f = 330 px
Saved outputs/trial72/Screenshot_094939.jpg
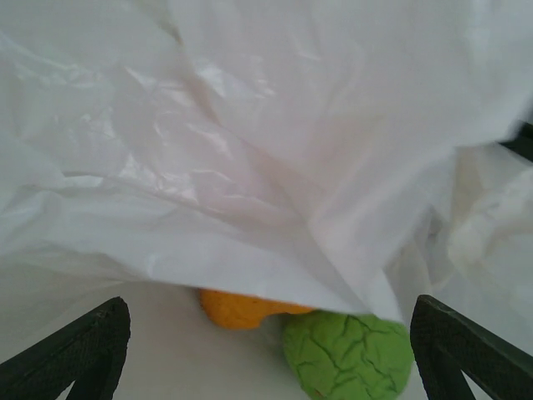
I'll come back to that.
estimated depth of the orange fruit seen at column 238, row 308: 17.4cm
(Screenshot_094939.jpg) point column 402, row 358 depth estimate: 17.1cm
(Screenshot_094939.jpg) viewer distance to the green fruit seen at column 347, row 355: 16.3cm
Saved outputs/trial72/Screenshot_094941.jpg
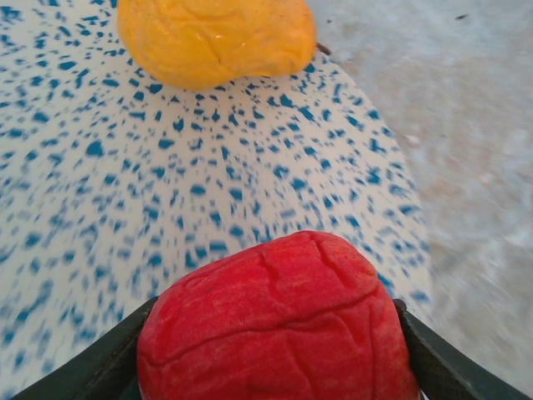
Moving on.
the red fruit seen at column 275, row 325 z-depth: 6.2cm
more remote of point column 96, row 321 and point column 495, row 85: point column 495, row 85
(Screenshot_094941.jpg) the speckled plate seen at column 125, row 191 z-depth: 14.1cm
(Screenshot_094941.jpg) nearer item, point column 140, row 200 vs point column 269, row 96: point column 140, row 200
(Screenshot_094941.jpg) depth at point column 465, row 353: 16.6cm
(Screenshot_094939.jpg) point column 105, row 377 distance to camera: 8.2cm
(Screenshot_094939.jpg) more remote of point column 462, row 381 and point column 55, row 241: point column 55, row 241
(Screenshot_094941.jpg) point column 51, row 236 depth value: 13.0cm
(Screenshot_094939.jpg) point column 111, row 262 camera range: 16.8cm
